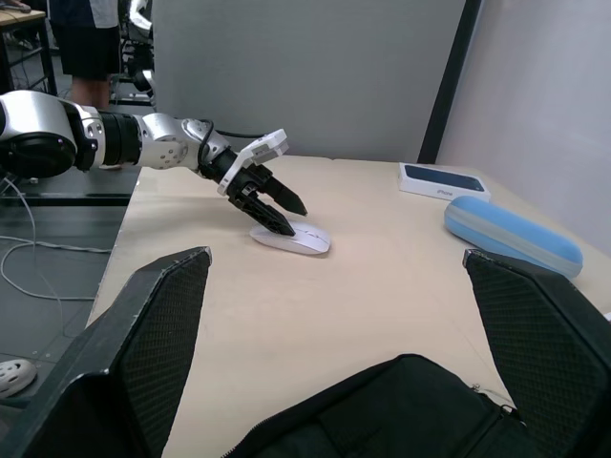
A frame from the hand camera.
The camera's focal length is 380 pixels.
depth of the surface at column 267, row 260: 18 inches.
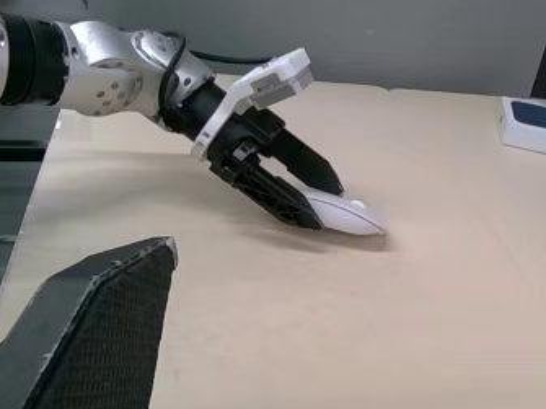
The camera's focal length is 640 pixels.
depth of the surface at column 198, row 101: 20 inches.
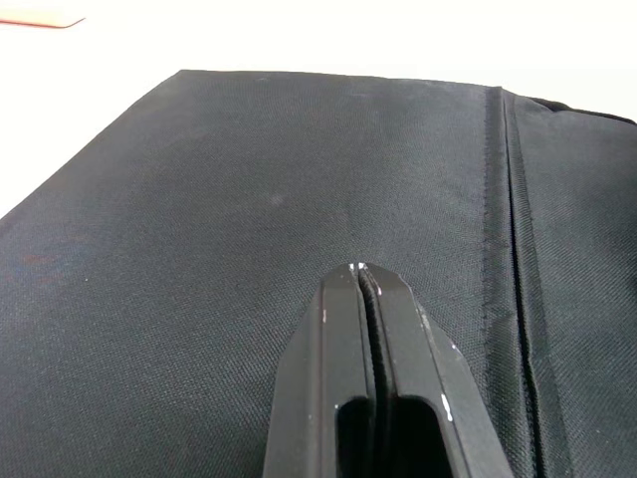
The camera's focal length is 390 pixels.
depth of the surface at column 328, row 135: 8 inches.
